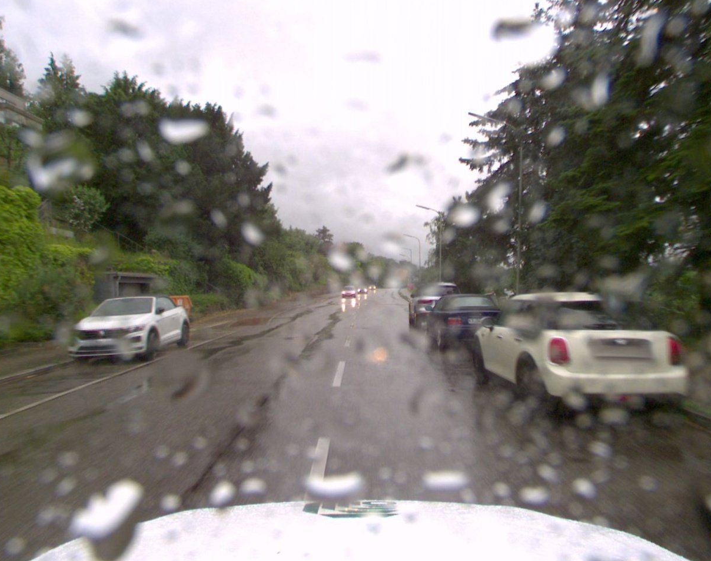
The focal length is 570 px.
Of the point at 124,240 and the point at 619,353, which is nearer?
the point at 619,353

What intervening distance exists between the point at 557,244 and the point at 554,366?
14.2 metres

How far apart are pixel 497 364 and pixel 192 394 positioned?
4.38 metres

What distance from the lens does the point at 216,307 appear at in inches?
1284

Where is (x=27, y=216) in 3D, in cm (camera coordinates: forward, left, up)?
(1800, 1050, 201)

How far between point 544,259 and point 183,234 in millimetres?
22787

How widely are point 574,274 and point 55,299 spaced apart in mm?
15688

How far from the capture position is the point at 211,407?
24.0ft

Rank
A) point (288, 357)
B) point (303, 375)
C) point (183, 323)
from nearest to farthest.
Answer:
point (303, 375) < point (288, 357) < point (183, 323)

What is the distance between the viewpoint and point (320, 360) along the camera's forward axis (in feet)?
38.4

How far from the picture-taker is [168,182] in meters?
34.5

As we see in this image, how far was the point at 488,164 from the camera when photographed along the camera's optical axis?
30205mm

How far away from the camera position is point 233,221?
36984mm

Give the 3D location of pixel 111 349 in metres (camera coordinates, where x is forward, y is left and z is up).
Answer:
(12.07, 5.22, -1.45)

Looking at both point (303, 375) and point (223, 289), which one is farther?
point (223, 289)

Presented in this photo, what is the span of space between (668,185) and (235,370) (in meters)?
10.0

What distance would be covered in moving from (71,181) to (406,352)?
2800 centimetres

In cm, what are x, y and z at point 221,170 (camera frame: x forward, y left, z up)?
(3777, 895, 718)

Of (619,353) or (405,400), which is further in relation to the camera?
(405,400)

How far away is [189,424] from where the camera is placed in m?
6.32

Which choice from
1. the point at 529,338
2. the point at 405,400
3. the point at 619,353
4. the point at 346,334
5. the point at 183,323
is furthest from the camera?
the point at 346,334

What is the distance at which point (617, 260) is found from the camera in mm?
13058

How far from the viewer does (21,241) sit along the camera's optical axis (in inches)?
689
